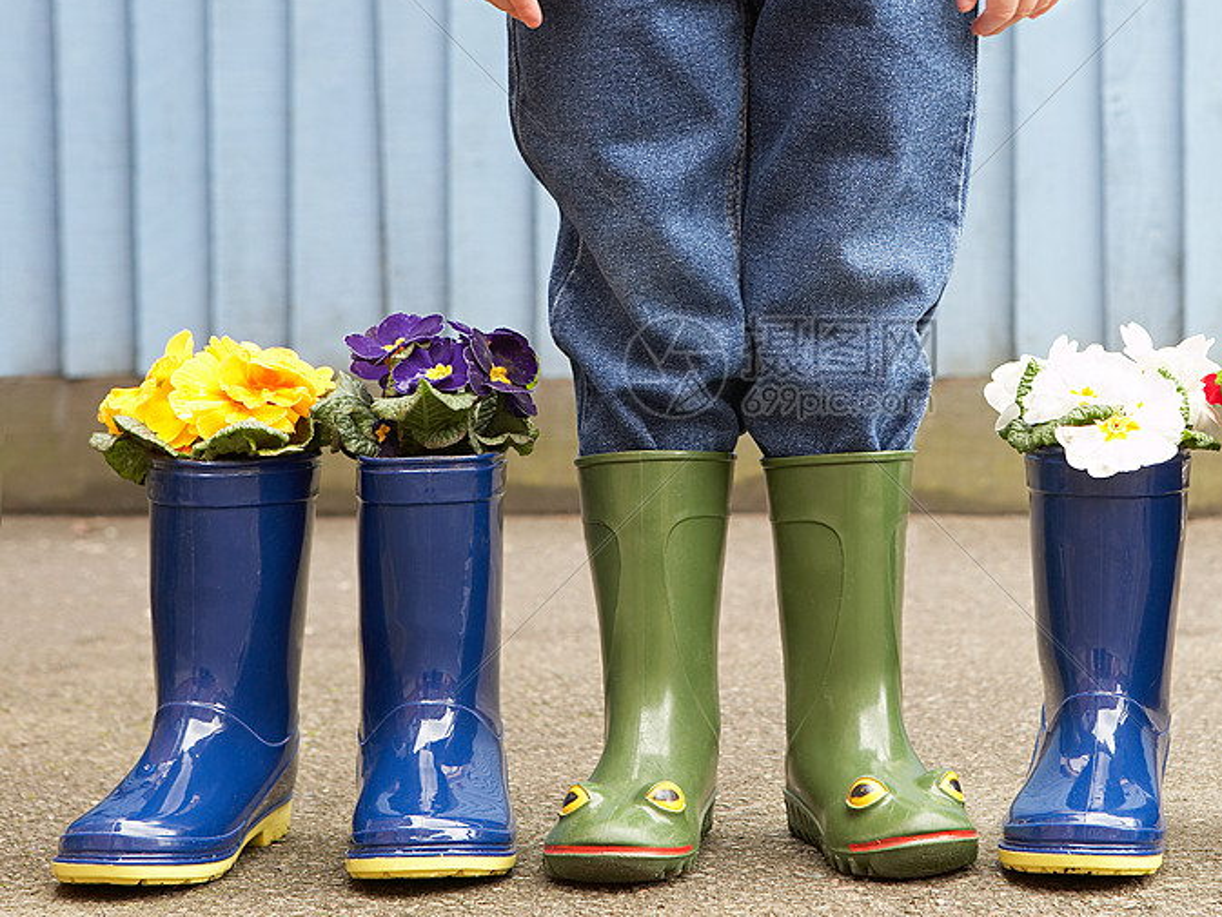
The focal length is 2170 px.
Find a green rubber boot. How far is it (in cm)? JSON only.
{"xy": [856, 672], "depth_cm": 118.2}
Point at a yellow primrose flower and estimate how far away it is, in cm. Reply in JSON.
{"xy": [218, 391], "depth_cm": 120.6}
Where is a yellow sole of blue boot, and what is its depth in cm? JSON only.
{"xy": [175, 872], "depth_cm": 112.0}
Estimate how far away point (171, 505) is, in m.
1.188
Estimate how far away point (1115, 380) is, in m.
1.186
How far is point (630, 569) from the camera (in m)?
1.189
